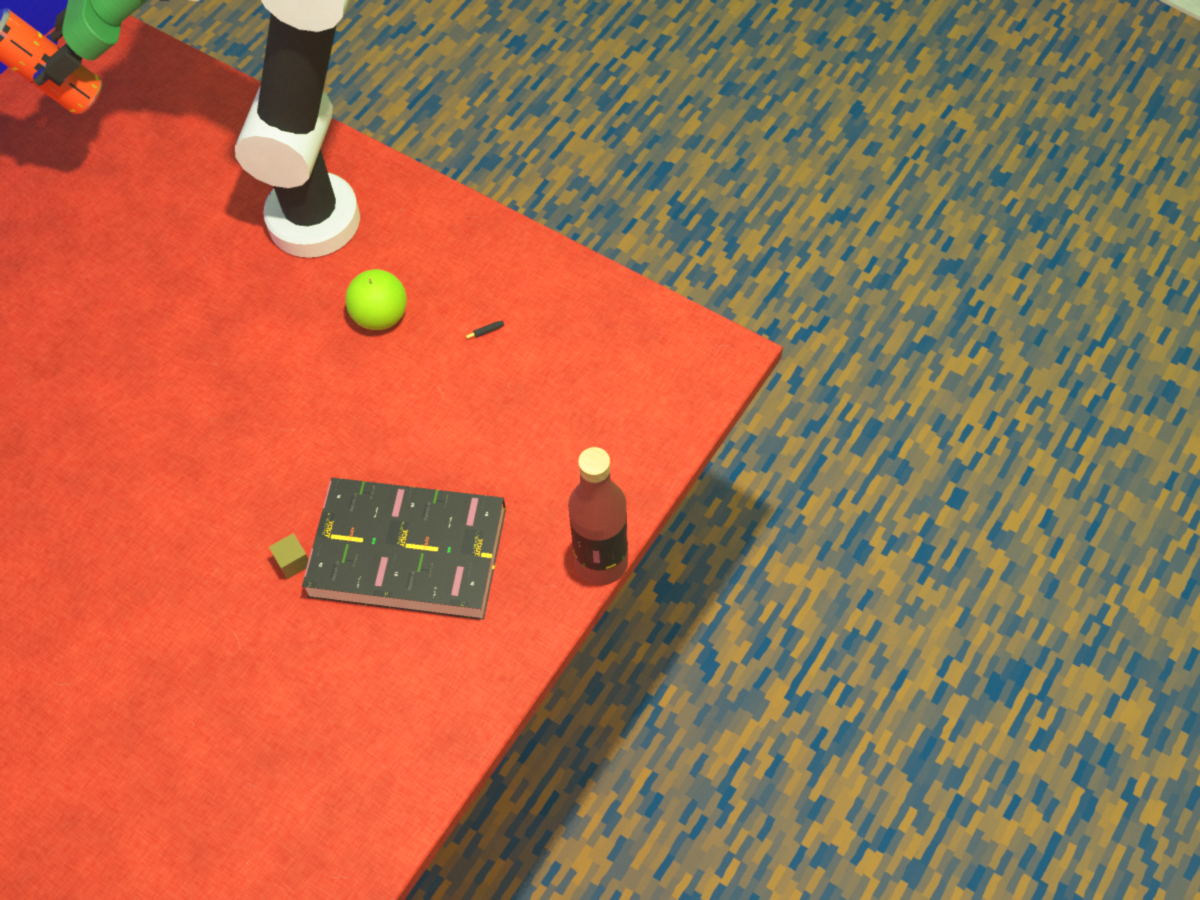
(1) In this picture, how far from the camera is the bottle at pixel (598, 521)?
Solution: 1.41 meters
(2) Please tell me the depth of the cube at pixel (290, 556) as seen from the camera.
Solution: 1.53 meters
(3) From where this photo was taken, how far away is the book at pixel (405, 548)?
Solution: 1.53 meters
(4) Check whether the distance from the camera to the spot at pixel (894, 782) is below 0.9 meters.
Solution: no
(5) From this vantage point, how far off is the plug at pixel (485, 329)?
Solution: 1.70 meters
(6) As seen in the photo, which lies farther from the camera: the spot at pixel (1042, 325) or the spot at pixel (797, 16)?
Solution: the spot at pixel (797, 16)
